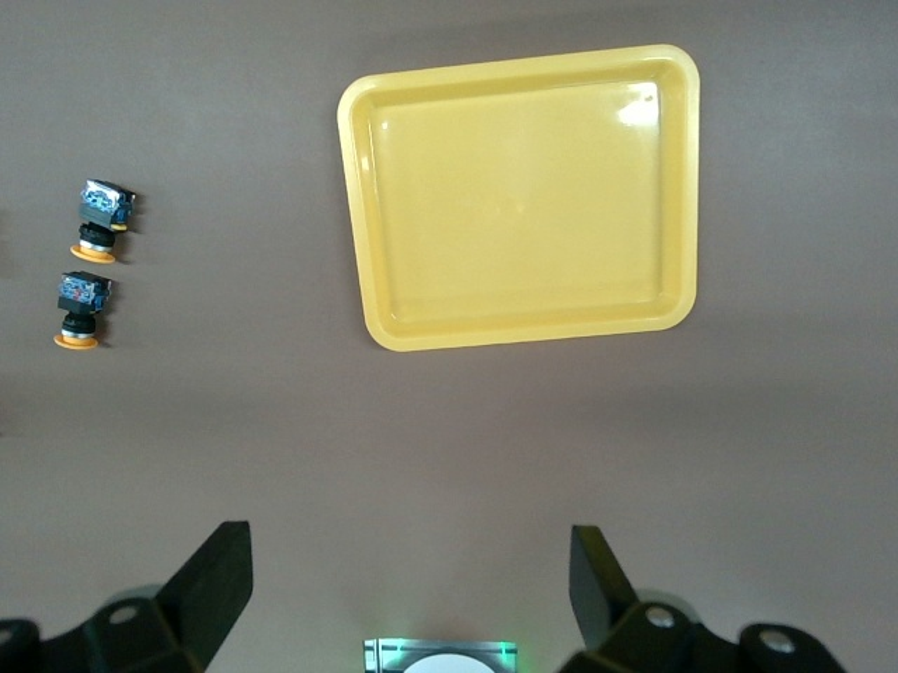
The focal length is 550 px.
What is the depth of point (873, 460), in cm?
60.4
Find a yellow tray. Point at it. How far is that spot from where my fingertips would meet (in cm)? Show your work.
Where the fingertips would meet: pixel (416, 536), depth ~ 16.4 cm
Yellow tray: pixel (522, 189), depth ~ 54.2 cm
Ahead = object depth - fingertip depth = 54.2 - 16.4 = 37.8 cm
Right of the fingertips ~ 8.1 cm
Down from the fingertips ~ -20.8 cm
Straight-line distance = sqrt(ahead**2 + right**2 + down**2) = sqrt(37.8**2 + 8.1**2 + (-20.8)**2) = 43.9 cm
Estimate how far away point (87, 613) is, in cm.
69.0
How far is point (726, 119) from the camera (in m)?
0.519
